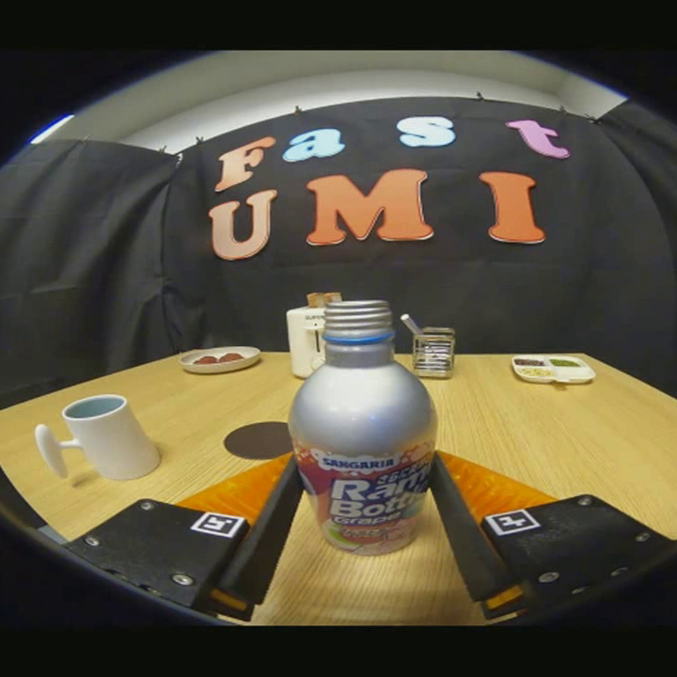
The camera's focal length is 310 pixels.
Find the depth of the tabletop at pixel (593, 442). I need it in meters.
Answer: I'd estimate 0.245m.
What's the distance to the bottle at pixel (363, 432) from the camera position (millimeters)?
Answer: 106mm from the camera.
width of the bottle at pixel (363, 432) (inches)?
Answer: Probably around 2.3in.
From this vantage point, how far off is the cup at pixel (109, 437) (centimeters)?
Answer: The depth is 19.1cm.
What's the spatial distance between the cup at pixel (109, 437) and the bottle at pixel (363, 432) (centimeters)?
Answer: ~23.7cm
